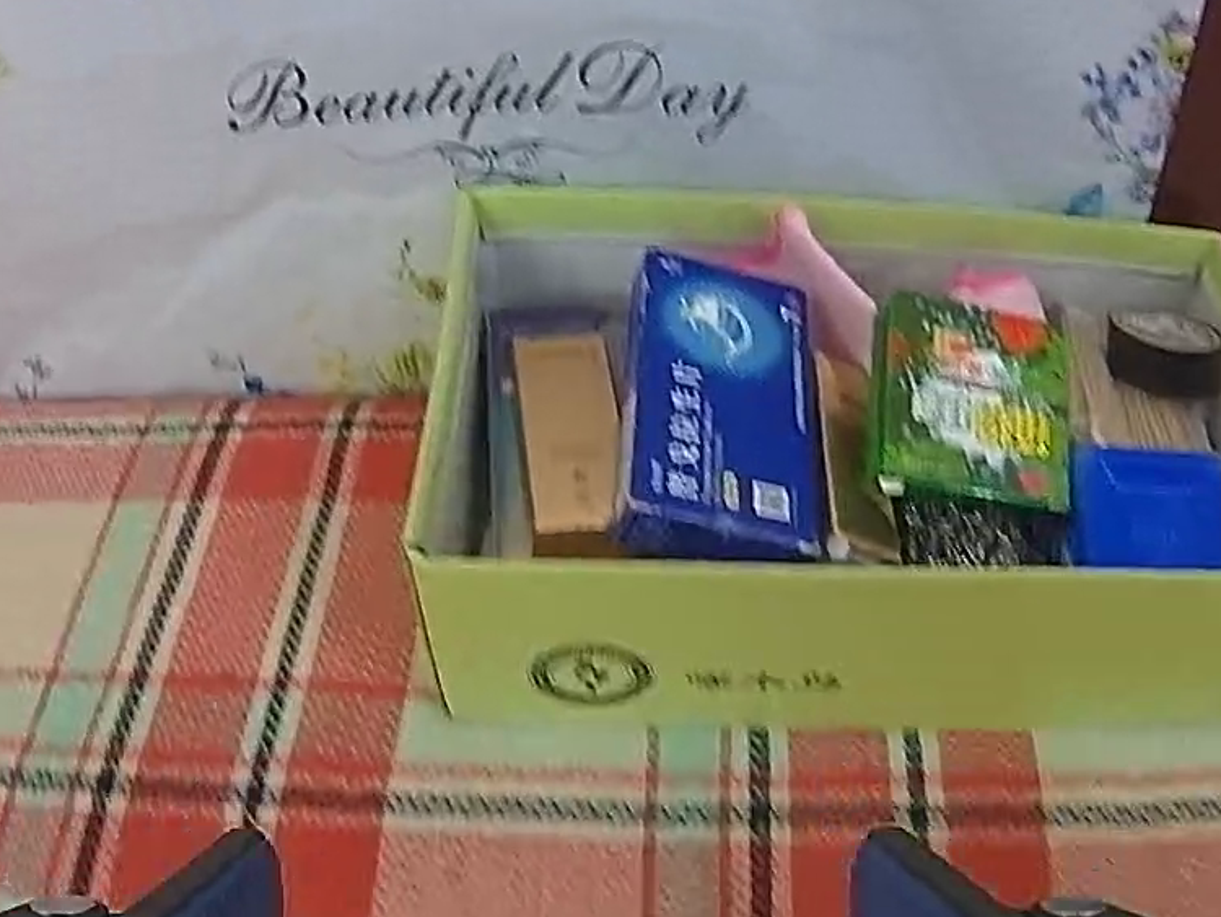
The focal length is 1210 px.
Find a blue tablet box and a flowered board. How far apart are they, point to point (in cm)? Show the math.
Blue tablet box: pixel (722, 476), depth ≈ 33.6 cm
Flowered board: pixel (170, 43), depth ≈ 35.7 cm
Difference in the image plane ≈ 22.6 cm
Depth difference = 35.7 − 33.6 = 2.1 cm
Straight-line distance = √(difference in the image plane² + depth difference²) = √(22.6² + 2.1²) = 22.7 cm
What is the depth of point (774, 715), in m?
0.367
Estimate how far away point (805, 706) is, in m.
0.364
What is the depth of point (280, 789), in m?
0.364
